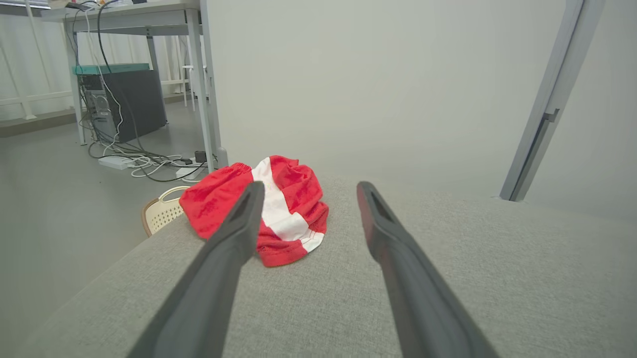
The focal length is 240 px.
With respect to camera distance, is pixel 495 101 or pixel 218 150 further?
pixel 218 150

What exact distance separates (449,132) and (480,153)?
105 mm

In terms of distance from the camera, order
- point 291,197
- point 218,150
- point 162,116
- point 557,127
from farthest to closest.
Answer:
point 162,116 > point 218,150 > point 557,127 > point 291,197

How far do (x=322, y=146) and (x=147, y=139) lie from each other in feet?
5.009

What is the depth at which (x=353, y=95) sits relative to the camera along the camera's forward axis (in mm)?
733

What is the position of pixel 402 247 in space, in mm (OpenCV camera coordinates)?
(24, 22, 71)

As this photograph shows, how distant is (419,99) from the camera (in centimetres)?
67.7

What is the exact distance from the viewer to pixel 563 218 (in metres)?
0.378

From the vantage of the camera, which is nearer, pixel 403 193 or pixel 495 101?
pixel 403 193

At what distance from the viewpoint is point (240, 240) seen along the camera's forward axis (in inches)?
3.06

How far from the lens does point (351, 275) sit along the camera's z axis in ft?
0.849

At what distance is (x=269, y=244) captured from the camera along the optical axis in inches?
10.54

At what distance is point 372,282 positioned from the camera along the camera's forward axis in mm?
251

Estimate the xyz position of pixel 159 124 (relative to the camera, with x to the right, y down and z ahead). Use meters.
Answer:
(-1.278, -0.389, 1.922)

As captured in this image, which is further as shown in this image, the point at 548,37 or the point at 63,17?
the point at 63,17

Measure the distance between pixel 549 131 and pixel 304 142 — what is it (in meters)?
0.686

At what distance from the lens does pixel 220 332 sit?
0.201 ft

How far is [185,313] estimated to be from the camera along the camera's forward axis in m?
0.055

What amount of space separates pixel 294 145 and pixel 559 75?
74.6cm

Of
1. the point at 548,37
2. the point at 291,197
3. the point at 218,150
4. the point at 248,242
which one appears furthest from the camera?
the point at 218,150

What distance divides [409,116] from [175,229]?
639mm

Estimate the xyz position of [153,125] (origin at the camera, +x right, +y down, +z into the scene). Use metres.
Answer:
(-1.291, -0.370, 1.862)

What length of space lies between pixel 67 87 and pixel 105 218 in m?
1.982
